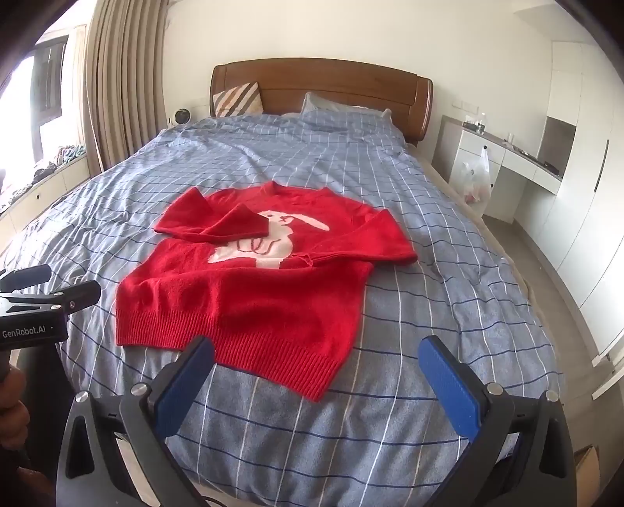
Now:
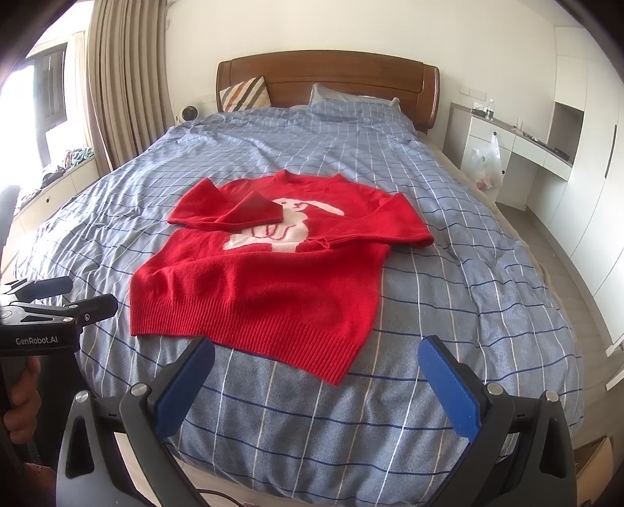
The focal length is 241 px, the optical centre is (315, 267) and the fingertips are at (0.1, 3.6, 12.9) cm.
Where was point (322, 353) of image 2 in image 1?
[303, 370]
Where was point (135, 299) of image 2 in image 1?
[121, 309]
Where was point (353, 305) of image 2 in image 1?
[334, 323]
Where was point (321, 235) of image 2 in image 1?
[305, 251]
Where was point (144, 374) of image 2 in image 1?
[130, 384]
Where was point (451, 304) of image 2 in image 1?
[432, 322]
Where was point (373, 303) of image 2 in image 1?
[354, 321]
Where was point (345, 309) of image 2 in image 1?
[326, 327]
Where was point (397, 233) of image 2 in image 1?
[380, 250]
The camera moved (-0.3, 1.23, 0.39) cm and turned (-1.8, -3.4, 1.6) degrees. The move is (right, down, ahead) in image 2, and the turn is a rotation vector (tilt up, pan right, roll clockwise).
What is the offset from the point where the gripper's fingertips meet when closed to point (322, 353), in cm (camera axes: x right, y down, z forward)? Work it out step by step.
Match in image 1: (303, 370)
Lens distortion: small
Corrected for the turn = (303, 370) rotated by (1.8, 3.4, -1.6) degrees = (320, 361)
Shift in y = 361 - 353 = 8 px, too small to triangulate
Estimated depth ≈ 22.4 cm
Right of the camera ≈ 0.7 cm
Down from the camera ≈ 8.4 cm
Offset = (right, down, depth) - fingertips = (0.7, 8.4, 22.4) - (0.1, 3.6, 12.9) = (0.6, 4.8, 9.5) cm
If I closed now, would that point be between the fingertips? no
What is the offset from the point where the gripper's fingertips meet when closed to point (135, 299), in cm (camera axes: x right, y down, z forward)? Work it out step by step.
Match in image 1: (121, 309)
Lens distortion: too large to triangulate
Estimated depth ≈ 24.9 cm
Right of the camera ≈ -23.7 cm
Down from the camera ≈ 4.2 cm
Offset = (right, down, depth) - fingertips = (-23.7, 4.2, 24.9) - (0.1, 3.6, 12.9) = (-23.8, 0.6, 12.0) cm
If I closed now, would that point be between the fingertips? no
